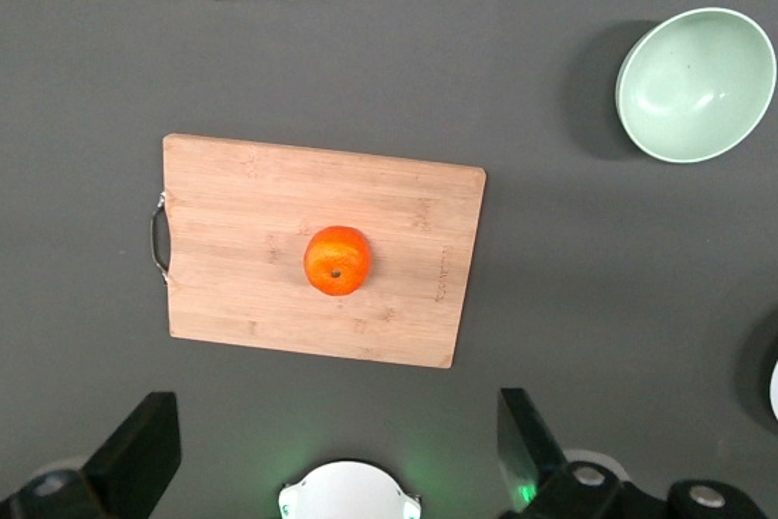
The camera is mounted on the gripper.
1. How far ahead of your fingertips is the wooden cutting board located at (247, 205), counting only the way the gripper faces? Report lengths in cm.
41.8 centimeters
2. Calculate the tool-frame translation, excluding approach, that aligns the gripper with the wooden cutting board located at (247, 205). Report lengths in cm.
Left 12.5 centimeters, then up 4.0 centimeters
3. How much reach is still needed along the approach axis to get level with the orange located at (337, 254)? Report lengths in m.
0.371 meters
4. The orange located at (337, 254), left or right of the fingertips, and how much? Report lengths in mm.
Left 27 millimeters
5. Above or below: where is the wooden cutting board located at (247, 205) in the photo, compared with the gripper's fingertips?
Above
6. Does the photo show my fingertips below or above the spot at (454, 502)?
Above
